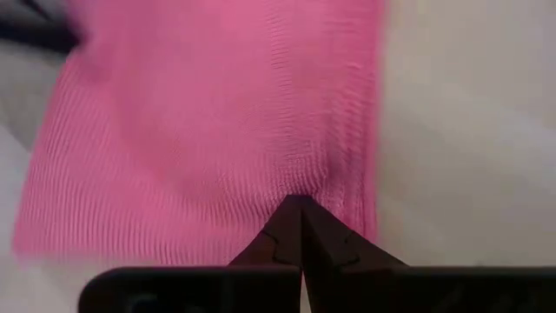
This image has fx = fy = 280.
Input: Quick check: how far is the spot at pixel (x=110, y=208) from the spot at pixel (x=211, y=21), in cm?
Output: 9.8
Input: how far apart the spot at pixel (x=329, y=123) and the spot at pixel (x=486, y=162)
[cm]
Output: 5.5
Input: the depth at the spot at pixel (x=204, y=47), in cm?
Output: 12.5
Input: depth check: the spot at pixel (x=57, y=112) beyond the spot at pixel (x=486, y=162)? Reply YES or NO.
Output: YES.
